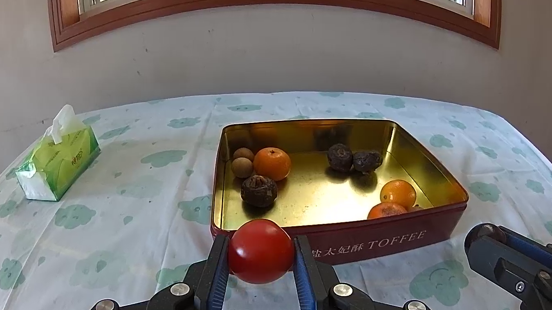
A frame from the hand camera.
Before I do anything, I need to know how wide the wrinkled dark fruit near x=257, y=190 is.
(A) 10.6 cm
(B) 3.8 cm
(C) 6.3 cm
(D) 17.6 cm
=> B
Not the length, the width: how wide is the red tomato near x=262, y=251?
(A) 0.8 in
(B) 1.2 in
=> B
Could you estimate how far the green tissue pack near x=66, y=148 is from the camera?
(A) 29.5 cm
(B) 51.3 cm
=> A
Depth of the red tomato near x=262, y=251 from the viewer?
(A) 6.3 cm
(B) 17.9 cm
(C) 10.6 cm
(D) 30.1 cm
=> C
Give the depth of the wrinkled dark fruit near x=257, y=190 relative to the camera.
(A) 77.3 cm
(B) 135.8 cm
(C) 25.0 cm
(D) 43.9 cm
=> C
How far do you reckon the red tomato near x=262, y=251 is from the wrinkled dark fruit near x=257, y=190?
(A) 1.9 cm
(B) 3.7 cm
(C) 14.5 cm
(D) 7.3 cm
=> C
